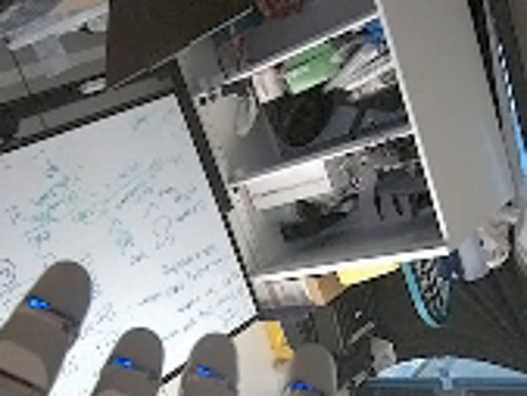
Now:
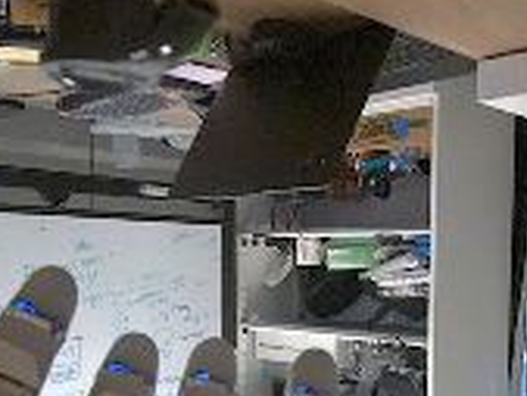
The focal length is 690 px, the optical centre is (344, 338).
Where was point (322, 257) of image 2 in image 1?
[283, 85]
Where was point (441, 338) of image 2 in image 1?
[424, 118]
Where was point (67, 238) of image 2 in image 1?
[34, 168]
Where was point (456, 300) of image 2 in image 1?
[427, 74]
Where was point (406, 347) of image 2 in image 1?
[394, 141]
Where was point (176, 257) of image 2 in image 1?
[143, 143]
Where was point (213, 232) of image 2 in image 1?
[169, 103]
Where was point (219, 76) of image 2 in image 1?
out of view
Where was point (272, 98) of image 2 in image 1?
out of view
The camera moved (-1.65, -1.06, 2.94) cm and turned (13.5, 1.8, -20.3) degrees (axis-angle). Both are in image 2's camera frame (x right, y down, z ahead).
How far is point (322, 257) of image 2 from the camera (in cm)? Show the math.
Match in image 1: (283, 85)
Lens distortion: small, but non-square pixels can throw off triangulation
Depth ≈ 226.2 cm
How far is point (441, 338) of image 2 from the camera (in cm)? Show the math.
Match in image 1: (424, 118)
Lens distortion: small, but non-square pixels can throw off triangulation
Depth ≈ 185.8 cm
